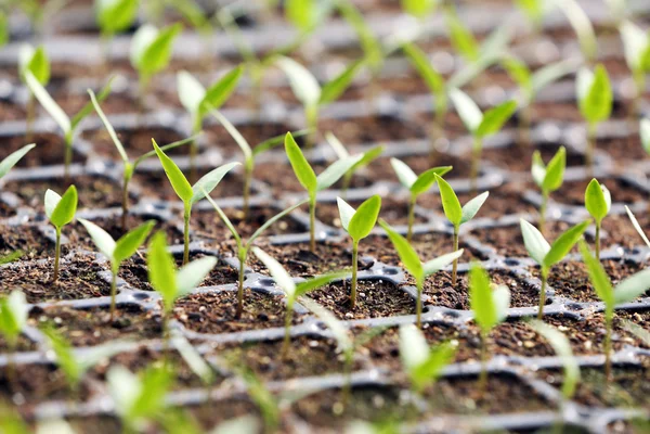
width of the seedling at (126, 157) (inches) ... 1.3
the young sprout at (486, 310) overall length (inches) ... 1.8
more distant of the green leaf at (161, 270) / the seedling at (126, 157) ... seedling
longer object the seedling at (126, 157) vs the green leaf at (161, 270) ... seedling
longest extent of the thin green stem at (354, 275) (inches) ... 1.1
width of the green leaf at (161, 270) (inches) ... 0.4
